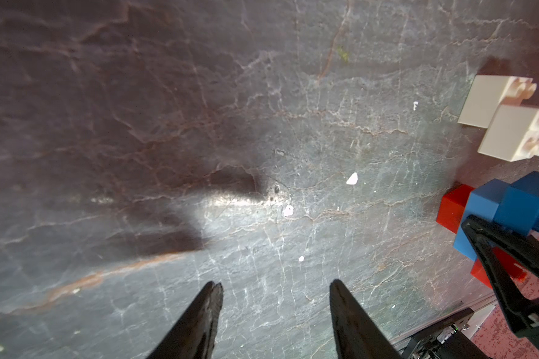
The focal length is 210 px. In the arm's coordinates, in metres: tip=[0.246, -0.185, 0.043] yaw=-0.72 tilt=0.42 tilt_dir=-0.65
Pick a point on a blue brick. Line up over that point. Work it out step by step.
Blue brick: at (486, 196)
Going straight down, the gripper lands at: (251, 243)
Gap right in the picture ~ 0.185 m
Gap up in the picture ~ 0.001 m
Picture right, in the arm's axes = (cos(yaw), sin(yaw)) = (cos(-0.72), sin(-0.72)) = (0.752, -0.659)
Picture up, in the arm's axes = (-sin(yaw), cos(yaw)) = (0.659, 0.752)
Move = gap right * picture right + gap up * picture up = 0.185 * (0.752, -0.659) + 0.001 * (0.659, 0.752) = (0.140, -0.121) m
Target = tip + move = (0.246, -0.185) + (0.140, -0.121) = (0.386, -0.306) m
Length of the move = sqrt(0.140**2 + (-0.121)**2) = 0.185 m
Lined up to begin with (within 0.02 m)? 0.185 >= 0.02, so no
